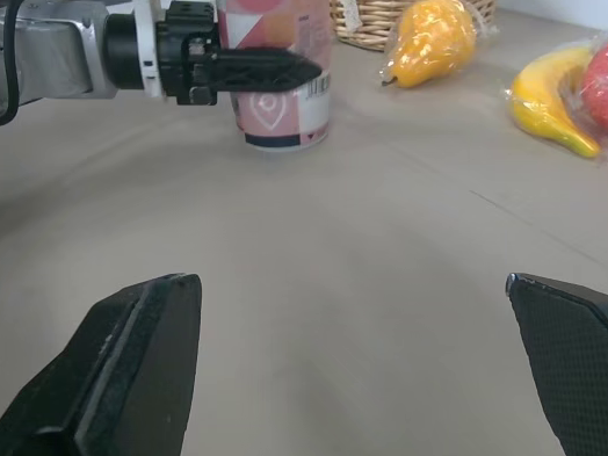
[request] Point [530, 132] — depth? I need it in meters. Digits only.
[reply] 0.319
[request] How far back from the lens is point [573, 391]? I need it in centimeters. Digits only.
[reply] 7.6
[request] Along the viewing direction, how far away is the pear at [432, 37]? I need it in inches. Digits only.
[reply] 14.8
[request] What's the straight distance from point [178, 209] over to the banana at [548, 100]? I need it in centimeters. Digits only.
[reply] 27.2
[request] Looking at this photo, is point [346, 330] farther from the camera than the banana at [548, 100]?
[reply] nope
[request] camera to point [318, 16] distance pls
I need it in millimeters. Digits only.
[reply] 296
